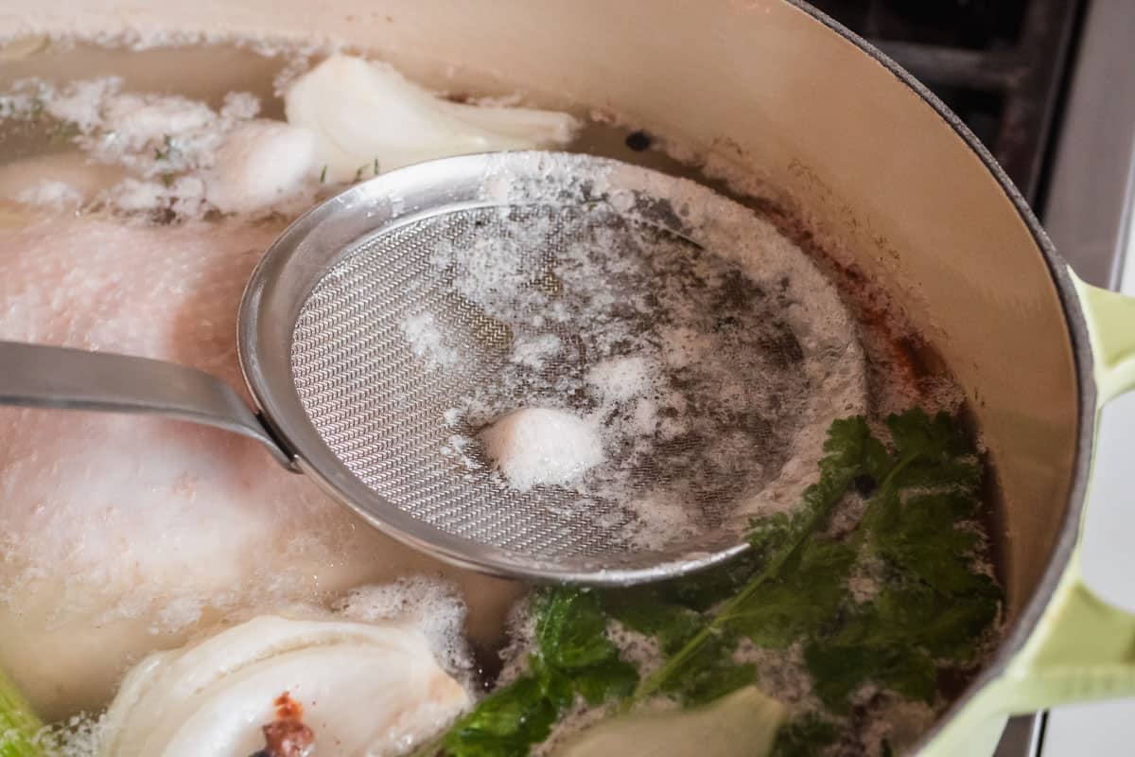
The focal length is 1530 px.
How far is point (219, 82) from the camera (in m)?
0.34
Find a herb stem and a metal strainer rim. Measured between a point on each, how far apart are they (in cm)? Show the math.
Herb stem: pixel (736, 601), depth ≈ 24.6 cm
Metal strainer rim: pixel (278, 329), depth ≈ 26.9 cm
Offset across the image ≈ 9.0 cm
Depth offset = 26.9 − 24.6 = 2.3 cm
Straight-line distance = √(offset across the image² + depth offset²) = √(9.0² + 2.3²) = 9.3 cm
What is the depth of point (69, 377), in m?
0.22
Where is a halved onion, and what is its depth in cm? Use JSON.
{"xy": [404, 121], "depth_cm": 32.1}
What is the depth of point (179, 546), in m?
0.25
